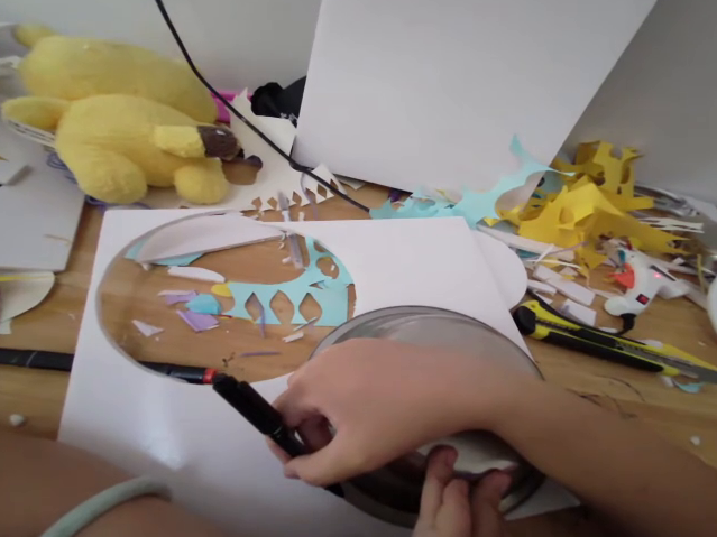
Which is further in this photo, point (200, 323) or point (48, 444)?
point (200, 323)

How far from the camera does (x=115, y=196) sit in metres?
0.319

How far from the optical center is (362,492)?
20.5 centimetres

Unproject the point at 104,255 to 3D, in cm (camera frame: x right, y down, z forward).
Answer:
(-19.5, -1.2, 27.7)

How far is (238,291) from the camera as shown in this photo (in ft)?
1.014

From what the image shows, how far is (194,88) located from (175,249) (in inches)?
9.37

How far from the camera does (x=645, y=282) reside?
35.2 centimetres

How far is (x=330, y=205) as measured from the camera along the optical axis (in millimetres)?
409

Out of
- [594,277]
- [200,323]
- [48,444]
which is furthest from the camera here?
[594,277]

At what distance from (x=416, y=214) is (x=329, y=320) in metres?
0.178

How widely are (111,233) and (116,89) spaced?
0.650 feet

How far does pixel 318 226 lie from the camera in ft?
1.177

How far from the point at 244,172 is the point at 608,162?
42.9cm

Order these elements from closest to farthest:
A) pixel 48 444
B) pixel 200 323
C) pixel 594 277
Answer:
pixel 48 444 → pixel 200 323 → pixel 594 277

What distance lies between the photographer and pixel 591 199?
360 mm

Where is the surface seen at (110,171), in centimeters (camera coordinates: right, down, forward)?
(-21.2, -11.0, 31.3)

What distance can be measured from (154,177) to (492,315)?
371mm

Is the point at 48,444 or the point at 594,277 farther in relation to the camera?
the point at 594,277

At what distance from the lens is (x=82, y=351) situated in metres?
0.235

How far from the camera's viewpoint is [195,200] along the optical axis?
0.367 m

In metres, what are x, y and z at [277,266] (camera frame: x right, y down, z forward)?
(-0.076, -0.002, 0.336)

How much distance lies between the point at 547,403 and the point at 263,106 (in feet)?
1.535
